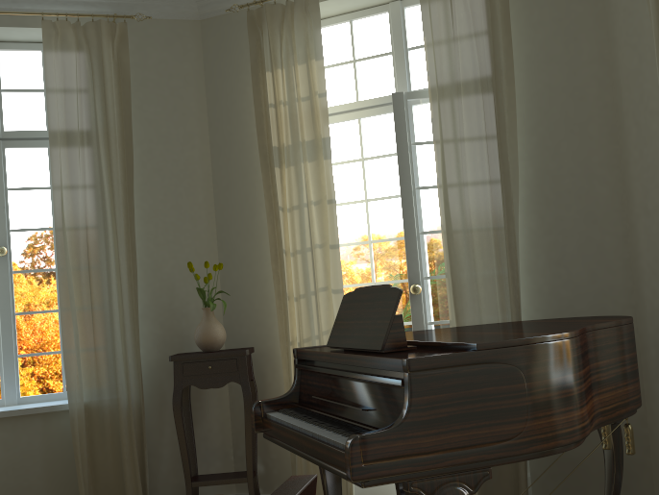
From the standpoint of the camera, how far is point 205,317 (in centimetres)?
569

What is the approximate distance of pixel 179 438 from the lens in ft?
18.1

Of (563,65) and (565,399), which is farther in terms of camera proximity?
(563,65)

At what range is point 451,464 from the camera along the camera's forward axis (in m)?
3.05

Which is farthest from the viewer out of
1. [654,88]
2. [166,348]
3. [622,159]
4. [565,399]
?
[166,348]

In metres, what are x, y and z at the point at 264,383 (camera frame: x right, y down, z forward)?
(-0.45, 0.94, 5.90)

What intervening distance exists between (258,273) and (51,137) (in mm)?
1636

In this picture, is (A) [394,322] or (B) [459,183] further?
(B) [459,183]

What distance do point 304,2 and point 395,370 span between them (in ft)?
10.6

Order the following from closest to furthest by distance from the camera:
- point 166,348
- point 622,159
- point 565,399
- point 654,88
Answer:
1. point 565,399
2. point 654,88
3. point 622,159
4. point 166,348

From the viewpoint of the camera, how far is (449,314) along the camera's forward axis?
16.8ft

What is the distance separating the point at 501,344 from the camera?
10.4 feet

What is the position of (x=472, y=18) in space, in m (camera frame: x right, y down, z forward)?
(0.86, -1.38, 5.13)

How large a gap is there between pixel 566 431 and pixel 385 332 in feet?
2.63

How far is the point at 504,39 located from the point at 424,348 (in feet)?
7.50

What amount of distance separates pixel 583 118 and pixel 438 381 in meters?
2.52

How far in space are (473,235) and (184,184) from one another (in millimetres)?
2165

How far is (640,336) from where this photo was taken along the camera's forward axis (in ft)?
15.7

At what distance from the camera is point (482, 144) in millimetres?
5084

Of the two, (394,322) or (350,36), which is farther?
(350,36)

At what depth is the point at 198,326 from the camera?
18.6ft

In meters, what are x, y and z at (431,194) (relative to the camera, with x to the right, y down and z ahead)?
(0.66, -0.34, 5.48)

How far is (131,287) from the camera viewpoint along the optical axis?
577 centimetres
